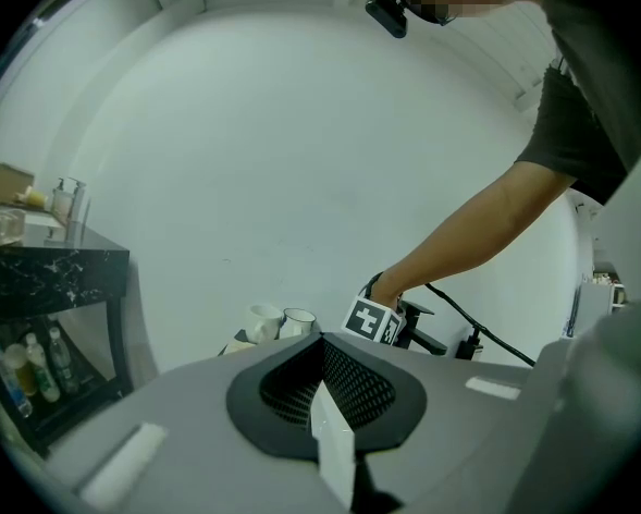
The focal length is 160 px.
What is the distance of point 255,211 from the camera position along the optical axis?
40.6 cm

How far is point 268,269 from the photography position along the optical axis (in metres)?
0.406

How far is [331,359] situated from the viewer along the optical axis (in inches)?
3.57

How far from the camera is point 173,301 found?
38.2 centimetres

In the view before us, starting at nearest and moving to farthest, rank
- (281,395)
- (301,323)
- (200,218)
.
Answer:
(281,395)
(301,323)
(200,218)

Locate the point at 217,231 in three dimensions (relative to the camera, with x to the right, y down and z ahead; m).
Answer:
(-0.277, -0.068, 0.397)

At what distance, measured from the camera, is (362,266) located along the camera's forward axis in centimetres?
42.2

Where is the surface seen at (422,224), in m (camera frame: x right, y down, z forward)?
(0.303, -0.095, 0.436)

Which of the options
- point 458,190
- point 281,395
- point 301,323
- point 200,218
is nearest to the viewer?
point 281,395

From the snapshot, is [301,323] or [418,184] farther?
[418,184]

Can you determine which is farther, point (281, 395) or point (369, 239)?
point (369, 239)

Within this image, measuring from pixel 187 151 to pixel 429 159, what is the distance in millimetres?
783

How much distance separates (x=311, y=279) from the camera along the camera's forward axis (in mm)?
412

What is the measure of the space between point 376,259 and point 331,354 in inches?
14.45

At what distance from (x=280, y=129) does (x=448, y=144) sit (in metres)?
0.600

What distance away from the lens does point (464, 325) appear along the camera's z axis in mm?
449

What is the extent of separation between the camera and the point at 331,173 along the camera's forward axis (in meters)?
0.418

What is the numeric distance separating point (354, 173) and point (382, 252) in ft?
0.756

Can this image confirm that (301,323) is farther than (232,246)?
No

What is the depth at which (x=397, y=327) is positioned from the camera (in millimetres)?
263

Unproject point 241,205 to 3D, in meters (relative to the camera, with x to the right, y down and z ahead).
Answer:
(-0.211, -0.138, 0.403)

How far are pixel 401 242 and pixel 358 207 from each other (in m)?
0.154

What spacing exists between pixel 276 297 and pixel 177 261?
1.019 ft
